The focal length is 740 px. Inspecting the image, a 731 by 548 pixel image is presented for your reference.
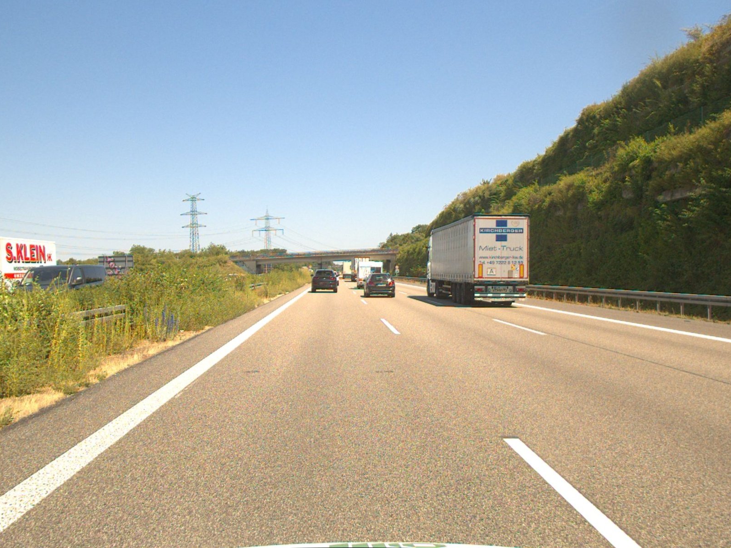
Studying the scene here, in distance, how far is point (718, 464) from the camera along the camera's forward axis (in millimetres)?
6077

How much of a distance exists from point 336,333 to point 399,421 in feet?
36.7

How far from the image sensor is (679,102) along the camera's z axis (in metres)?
47.9

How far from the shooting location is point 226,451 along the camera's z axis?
247 inches

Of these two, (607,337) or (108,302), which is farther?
(607,337)

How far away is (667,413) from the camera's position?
8.28m

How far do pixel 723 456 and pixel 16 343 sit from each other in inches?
331

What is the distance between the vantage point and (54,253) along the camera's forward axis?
43.5 meters

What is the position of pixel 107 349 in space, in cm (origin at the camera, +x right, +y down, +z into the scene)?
(-489, 137, 1388)

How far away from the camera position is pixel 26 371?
950cm

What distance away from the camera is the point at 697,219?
3156cm

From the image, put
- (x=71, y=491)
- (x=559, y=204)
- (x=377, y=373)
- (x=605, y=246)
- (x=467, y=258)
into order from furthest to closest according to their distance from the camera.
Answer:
(x=559, y=204)
(x=605, y=246)
(x=467, y=258)
(x=377, y=373)
(x=71, y=491)

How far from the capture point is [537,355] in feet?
45.6

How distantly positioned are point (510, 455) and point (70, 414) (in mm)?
4663

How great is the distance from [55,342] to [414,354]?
6.50 m

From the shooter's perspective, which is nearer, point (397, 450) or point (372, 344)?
point (397, 450)

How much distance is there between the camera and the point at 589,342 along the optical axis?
54.9 feet

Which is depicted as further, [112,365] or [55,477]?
[112,365]

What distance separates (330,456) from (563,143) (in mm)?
71677

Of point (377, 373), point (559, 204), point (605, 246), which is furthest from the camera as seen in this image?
point (559, 204)

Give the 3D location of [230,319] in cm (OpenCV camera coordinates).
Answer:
(-428, 137, 2323)

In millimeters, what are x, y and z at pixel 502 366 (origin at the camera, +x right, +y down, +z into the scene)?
(2284, 1470, 12352)

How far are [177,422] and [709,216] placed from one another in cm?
2893
